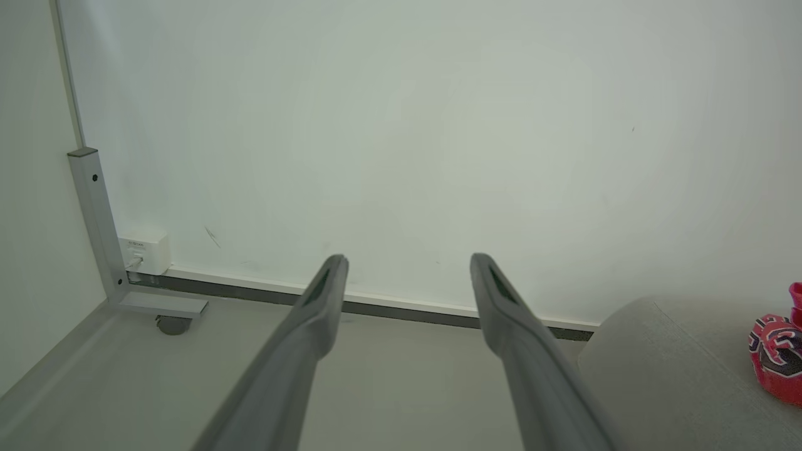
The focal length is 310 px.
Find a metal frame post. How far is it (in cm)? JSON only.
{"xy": [97, 218], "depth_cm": 51.7}
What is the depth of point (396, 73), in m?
0.563
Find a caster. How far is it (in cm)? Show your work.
Pixel: (171, 324)
Opposite edges: (157, 325), (188, 327)
Span in pixels = √((188 - 157)² + (327 - 325)²) = 31 px
Actual span ≈ 6.1 cm
Depth = focal length × actual span / span in pixels = 310 × 6.1 / 31 = 61.0 cm
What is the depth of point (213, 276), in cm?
74.0
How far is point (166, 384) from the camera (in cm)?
55.1
